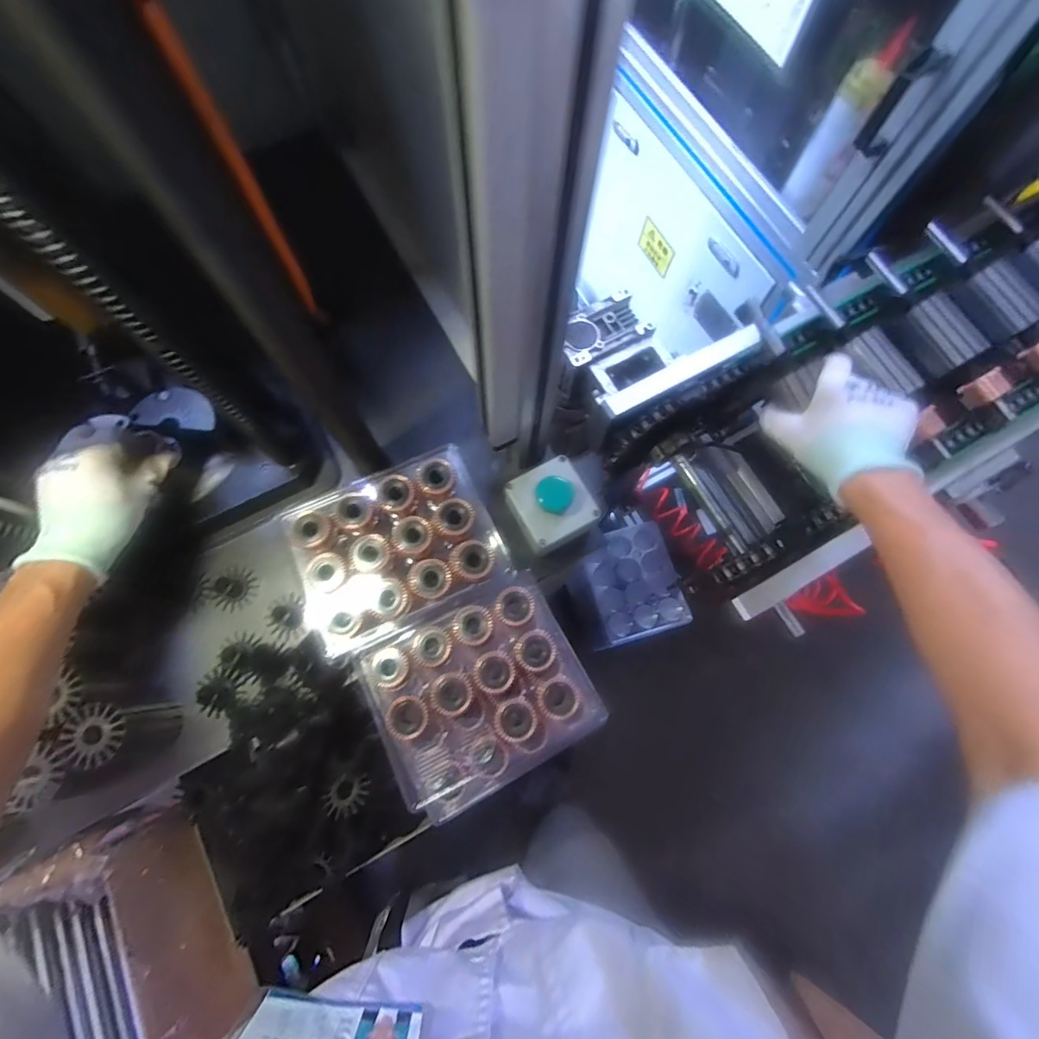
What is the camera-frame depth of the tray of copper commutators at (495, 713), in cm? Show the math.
Edge pixels: (385, 751), (569, 642)
Real span across the view ≈ 21.2 cm
Span in the image = √((569 - 385)² + (751 - 642)²) = 214 px
Focal length ≈ 490 px
Distance = focal length · real span / span in the image = 490 · 21.2 / 214 = 48.5 cm
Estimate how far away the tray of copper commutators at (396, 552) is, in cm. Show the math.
Edge pixels: (304, 621), (495, 526)
Real span across the view ≈ 20.7 cm
Span in the image = √((495 - 304)² + (621 - 526)²) = 213 px
Distance = focal length · real span / span in the image = 490 · 20.7 / 213 = 47.6 cm
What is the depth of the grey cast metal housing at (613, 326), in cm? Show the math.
Edge pixels: (569, 367), (653, 326)
Real span across the view ≈ 11.7 cm
Span in the image = √((653 - 569)² + (367 - 326)²) = 93 px
Distance = focal length · real span / span in the image = 490 · 11.7 / 93 = 61.6 cm
